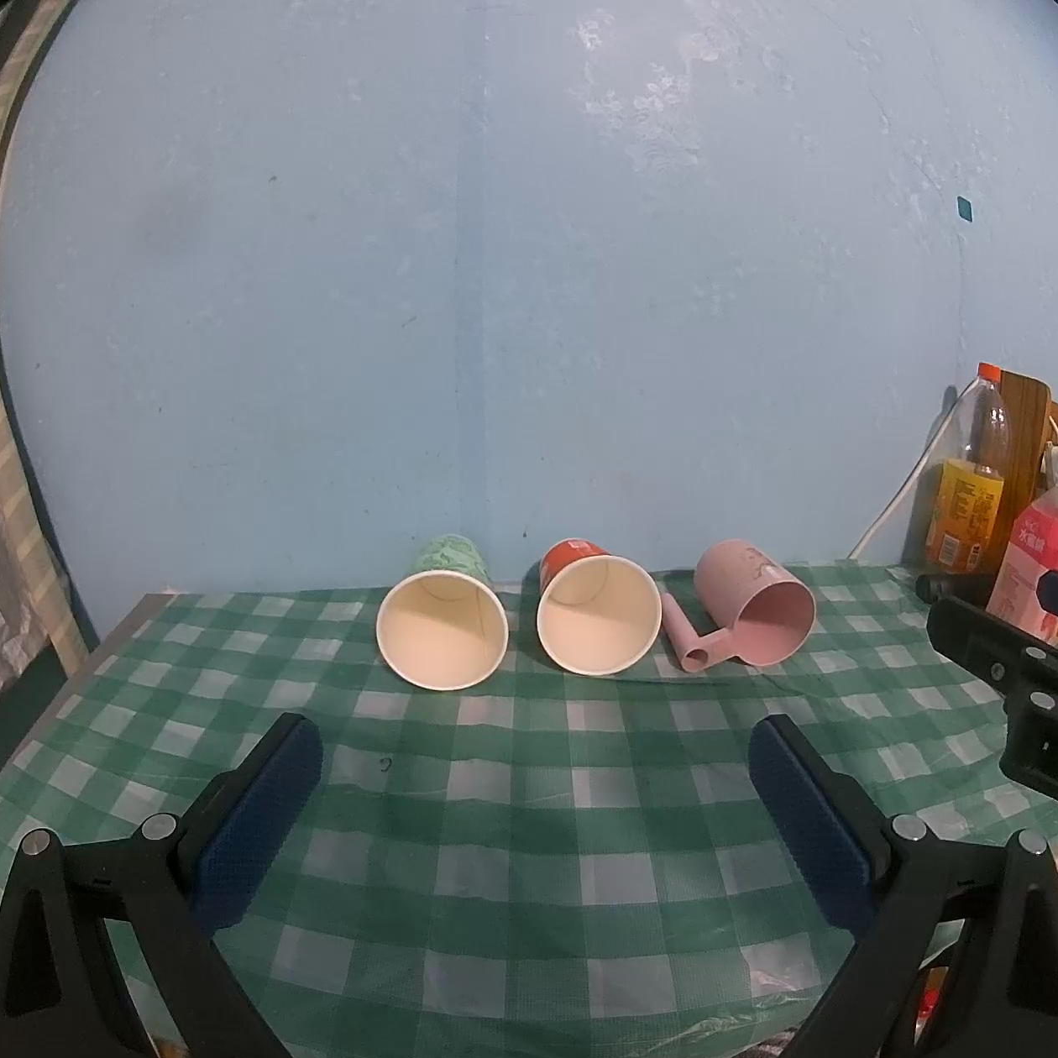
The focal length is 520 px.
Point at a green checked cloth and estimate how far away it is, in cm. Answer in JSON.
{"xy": [537, 877], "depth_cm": 21.6}
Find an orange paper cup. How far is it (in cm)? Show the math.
Location: (599, 615)
Endpoints: (539, 604), (661, 612)
Size in the image = sqrt((661 - 539)**2 + (612 - 604)**2) = 122 px
True size ~ 8.7 cm
Depth = focal length * true size / size in the image = 520 * 8.7 / 122 = 37.1 cm
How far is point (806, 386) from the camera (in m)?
0.44
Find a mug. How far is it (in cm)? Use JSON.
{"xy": [767, 623], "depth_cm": 39.4}
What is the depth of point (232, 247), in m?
0.33
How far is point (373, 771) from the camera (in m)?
0.27
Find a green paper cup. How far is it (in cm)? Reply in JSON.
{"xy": [440, 623], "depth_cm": 37.7}
